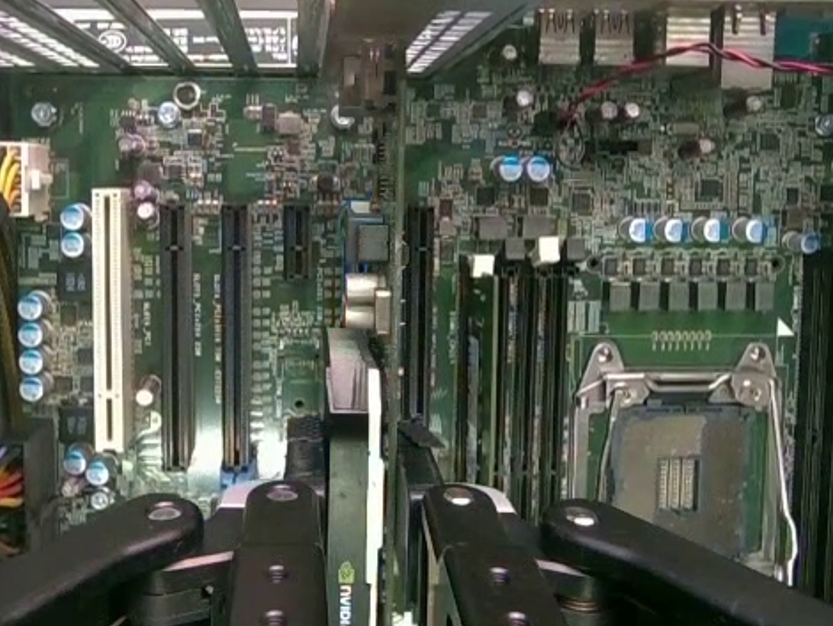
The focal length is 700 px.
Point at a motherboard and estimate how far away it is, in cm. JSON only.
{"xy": [571, 263], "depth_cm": 22.7}
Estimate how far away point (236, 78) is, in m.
0.23
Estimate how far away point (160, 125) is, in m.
0.23
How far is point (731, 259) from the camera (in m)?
0.24
